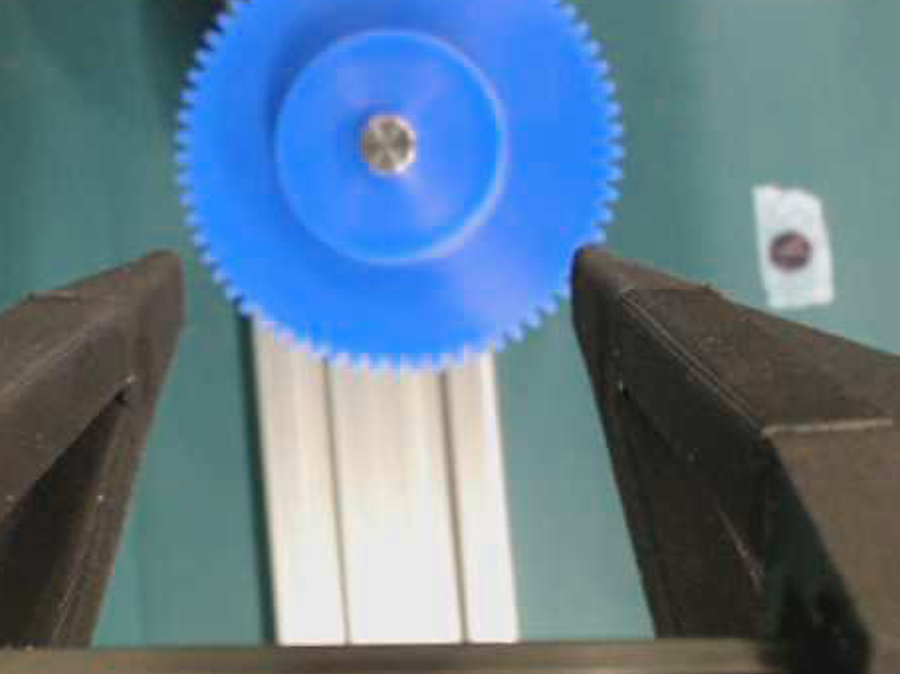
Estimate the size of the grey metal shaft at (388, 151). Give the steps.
Physical size ≈ 1.3 cm
Edge pixels: (388, 115), (388, 173)
Size in pixels = 173 - 115 = 58 px
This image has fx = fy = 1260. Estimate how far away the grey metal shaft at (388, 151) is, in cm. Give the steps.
Distance = focal length · physical size / size in pixels = 1260 · 1.3 / 58 = 28.2 cm
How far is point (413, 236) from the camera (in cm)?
28.2
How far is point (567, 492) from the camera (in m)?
0.354
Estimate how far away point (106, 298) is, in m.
0.137
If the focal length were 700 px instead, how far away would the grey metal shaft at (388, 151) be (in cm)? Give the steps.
Distance = focal length · physical size / size in pixels = 700 · 1.3 / 58 = 15.7 cm
